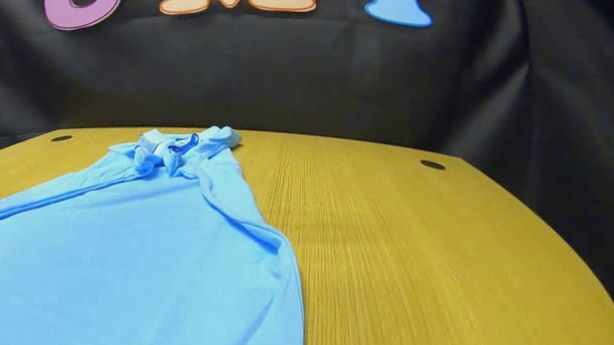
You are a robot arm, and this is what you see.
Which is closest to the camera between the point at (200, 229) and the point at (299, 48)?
point at (200, 229)
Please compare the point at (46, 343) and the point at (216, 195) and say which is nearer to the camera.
point at (46, 343)
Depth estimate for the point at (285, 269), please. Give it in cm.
22.7
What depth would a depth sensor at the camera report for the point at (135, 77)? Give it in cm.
68.4
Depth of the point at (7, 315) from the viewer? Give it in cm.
12.3
